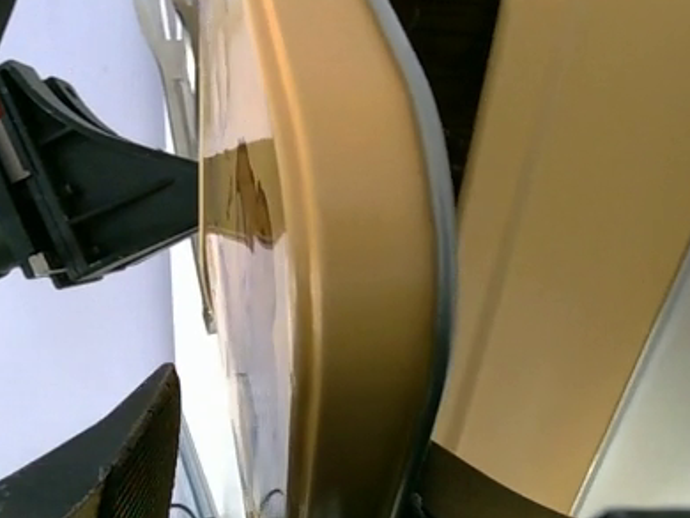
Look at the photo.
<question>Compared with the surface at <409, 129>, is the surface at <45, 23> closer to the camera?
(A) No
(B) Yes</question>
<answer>A</answer>
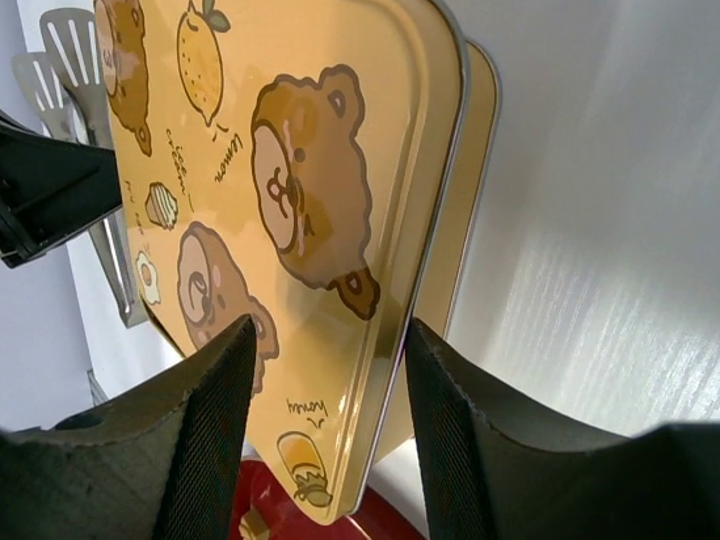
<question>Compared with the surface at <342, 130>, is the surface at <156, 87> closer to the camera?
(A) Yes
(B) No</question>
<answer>B</answer>
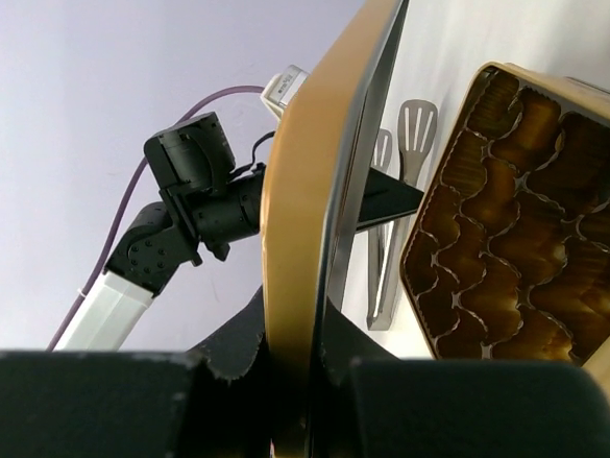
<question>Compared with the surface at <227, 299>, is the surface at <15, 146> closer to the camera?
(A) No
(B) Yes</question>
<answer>B</answer>
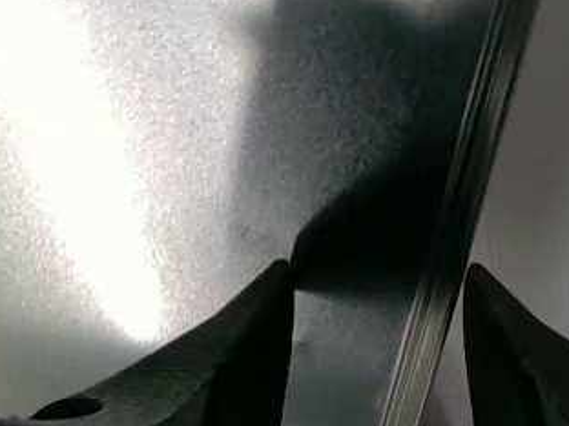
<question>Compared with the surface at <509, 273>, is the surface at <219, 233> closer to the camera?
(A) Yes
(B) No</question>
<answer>A</answer>
